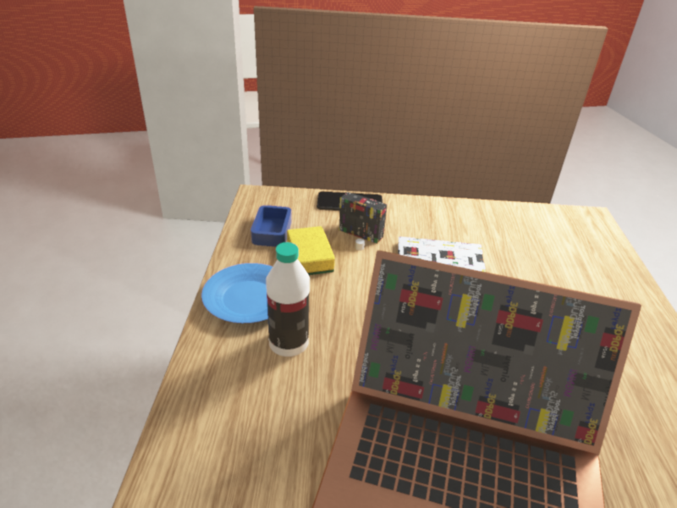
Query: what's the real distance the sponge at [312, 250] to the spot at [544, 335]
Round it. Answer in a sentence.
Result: Measured in 3D, the distance from the sponge at [312, 250] to the spot at [544, 335] is 17 inches.
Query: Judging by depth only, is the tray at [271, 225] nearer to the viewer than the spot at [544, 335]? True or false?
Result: false
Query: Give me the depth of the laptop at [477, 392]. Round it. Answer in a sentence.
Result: The camera sees the laptop at [477, 392] at a depth of 27 inches.
